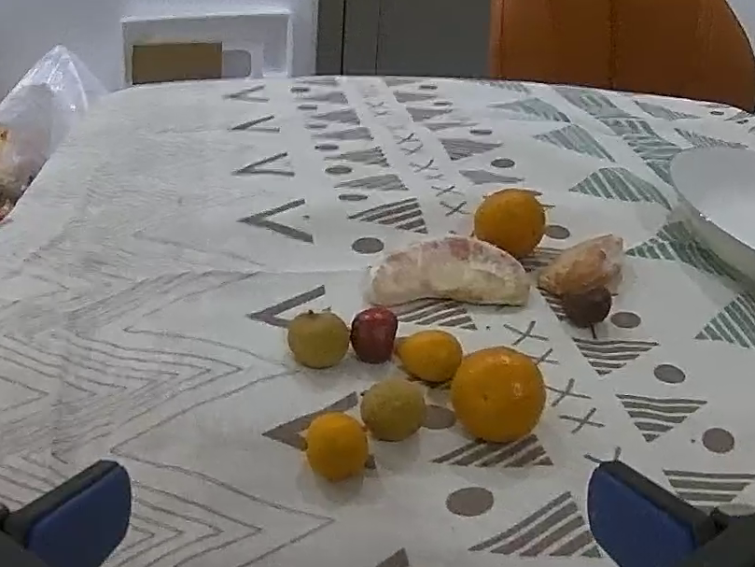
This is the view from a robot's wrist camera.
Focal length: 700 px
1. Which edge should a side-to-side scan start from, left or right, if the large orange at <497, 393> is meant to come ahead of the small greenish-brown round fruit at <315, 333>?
right
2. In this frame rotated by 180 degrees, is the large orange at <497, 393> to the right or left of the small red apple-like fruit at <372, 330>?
left
